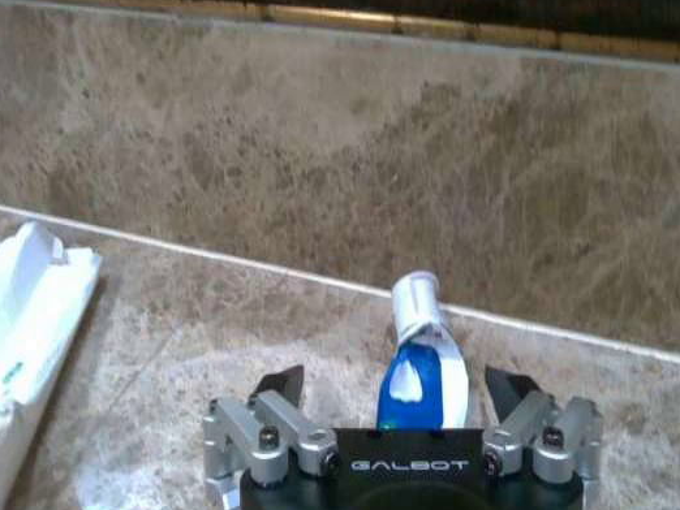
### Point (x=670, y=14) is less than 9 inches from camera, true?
yes

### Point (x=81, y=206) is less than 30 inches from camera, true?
yes

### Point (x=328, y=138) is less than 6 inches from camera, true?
no

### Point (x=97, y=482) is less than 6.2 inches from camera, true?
no

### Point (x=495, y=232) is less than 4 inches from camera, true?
no

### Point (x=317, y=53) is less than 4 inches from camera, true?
no

